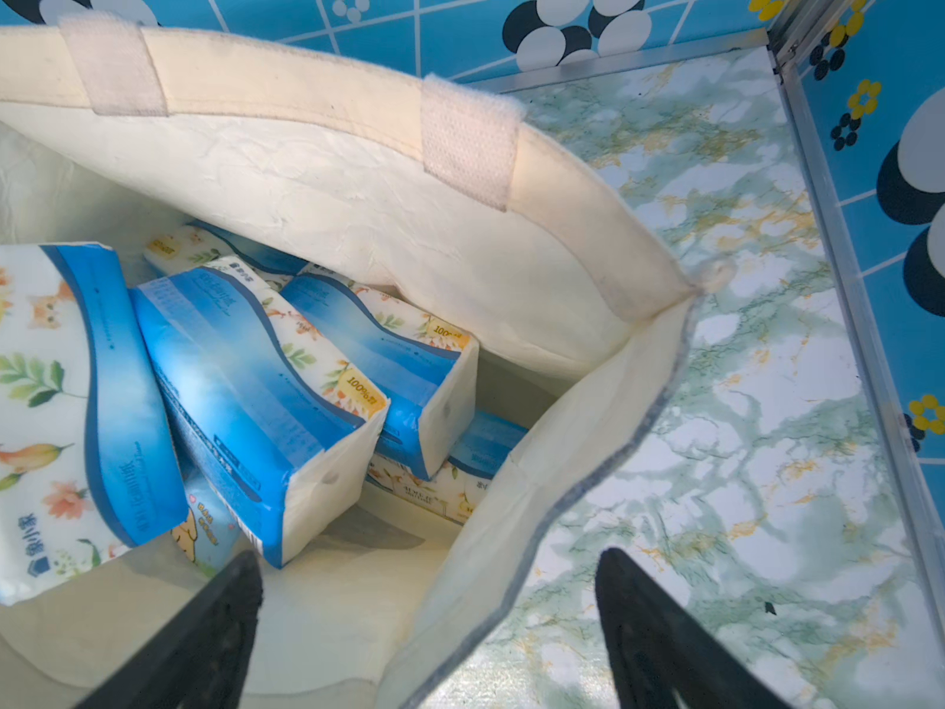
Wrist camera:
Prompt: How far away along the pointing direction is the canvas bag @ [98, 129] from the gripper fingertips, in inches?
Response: I'd say 6.0 inches.

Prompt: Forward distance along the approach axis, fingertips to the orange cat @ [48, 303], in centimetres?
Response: Around 10.2 centimetres forward.

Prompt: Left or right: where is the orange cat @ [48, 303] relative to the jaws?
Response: Left, that's it.

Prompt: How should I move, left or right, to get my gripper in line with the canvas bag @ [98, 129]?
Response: Left, as far as I can tell.

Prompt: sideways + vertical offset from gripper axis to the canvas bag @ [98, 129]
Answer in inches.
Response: Shift 6.2 inches left and 3.6 inches up.

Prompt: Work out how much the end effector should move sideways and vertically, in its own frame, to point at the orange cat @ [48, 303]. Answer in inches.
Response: Shift 6.6 inches left and 1.0 inches up.

